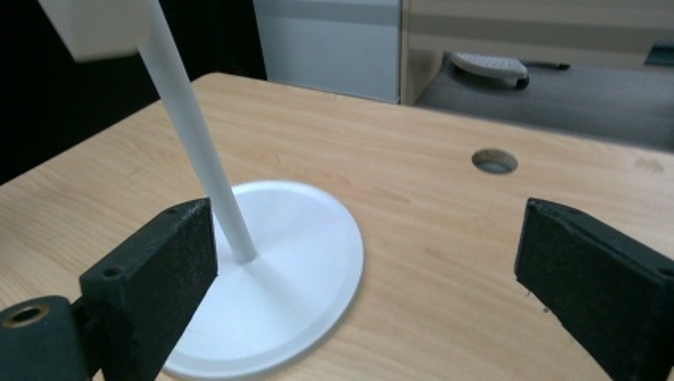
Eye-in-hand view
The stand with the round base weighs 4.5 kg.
Let me know the depth of the pole located at [199, 135]. -> Around 22.0 centimeters.
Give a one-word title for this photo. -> Desk
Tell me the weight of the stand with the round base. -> The stand with the round base weighs 4.5 kg.
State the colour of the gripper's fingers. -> The gripper's fingers are black.
what is distance of the spot at pixel [325, 69] to the camera -> Around 168.4 centimeters.
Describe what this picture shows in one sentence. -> A white pole on a round white base stands on a light wooden desk, with dark gripper fingers at the left and right edges of the view.
Give me the range from the camera to the spot at pixel [272, 348]. -> Around 24.8 centimeters.
